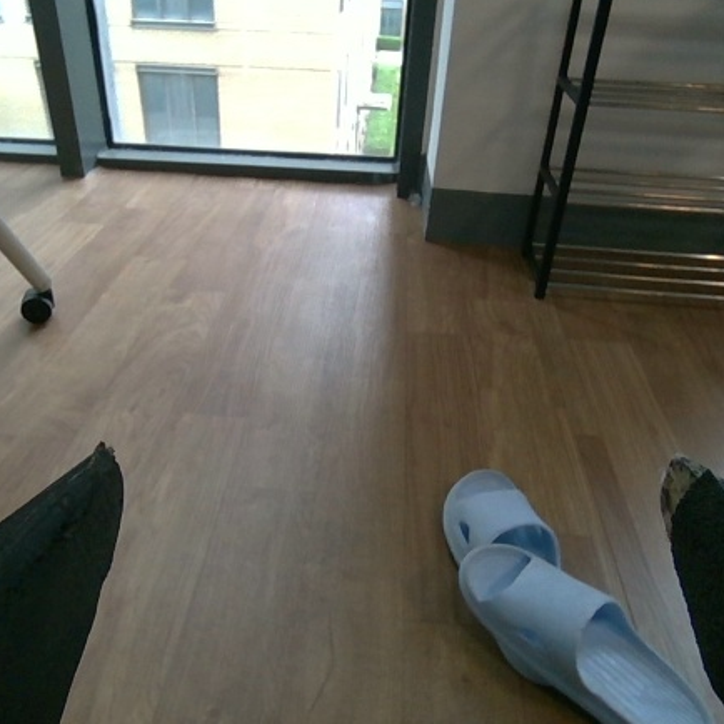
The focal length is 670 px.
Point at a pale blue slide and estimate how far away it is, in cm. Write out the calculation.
Pixel: (563, 633)
Opposite edges: (558, 689), (612, 599)
Span in the image = sqrt((612 - 558)**2 + (689 - 599)**2) = 105 px
Actual span ~ 8.4 cm
Depth = focal length * actual span / span in the image = 670 * 8.4 / 105 = 53.6 cm
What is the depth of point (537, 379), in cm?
96.1
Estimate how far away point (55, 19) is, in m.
1.500
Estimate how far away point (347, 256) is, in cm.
131.6
